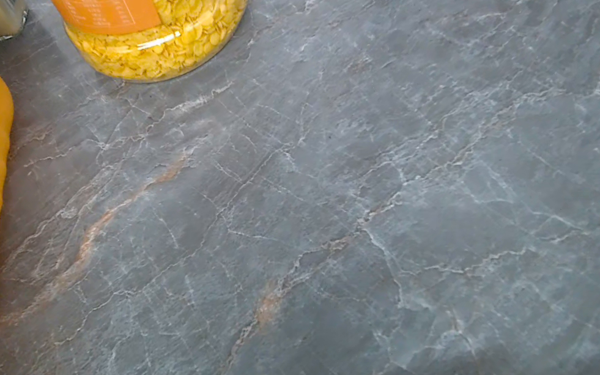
Q1. From where the camera stands, is point <48, 136> or point <405, 357> closer?
A1. point <405, 357>

Q2. If you stretched a string from point <423, 323> straight to point <405, 357>, how long would it be in meters?
A2. 0.016

Q3. In this image, which is closer: point <423, 323> or point <462, 36>?
A3. point <423, 323>

